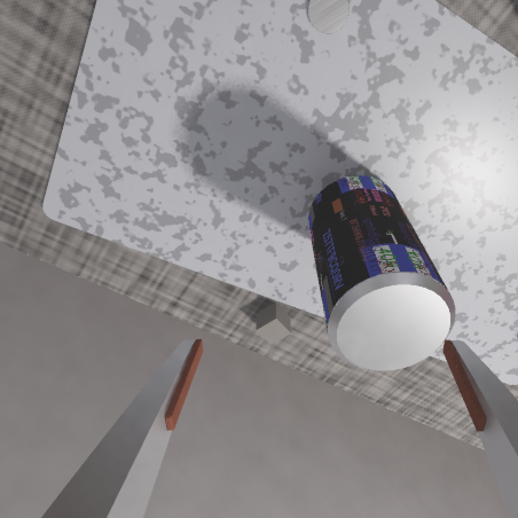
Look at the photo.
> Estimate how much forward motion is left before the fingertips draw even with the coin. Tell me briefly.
17.7 cm more.
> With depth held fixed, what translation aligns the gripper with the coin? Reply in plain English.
0.5 cm to the right and 10.0 cm up in the gripper's own frame.
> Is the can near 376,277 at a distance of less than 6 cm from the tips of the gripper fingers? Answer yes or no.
no
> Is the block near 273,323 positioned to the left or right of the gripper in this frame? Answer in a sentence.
It's left for the block near 273,323.
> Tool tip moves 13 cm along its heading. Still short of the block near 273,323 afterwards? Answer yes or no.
yes
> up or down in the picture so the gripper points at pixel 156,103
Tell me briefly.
Up from the camera's view.
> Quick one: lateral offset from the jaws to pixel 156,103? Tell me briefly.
Roughly 9.8 cm to the left.
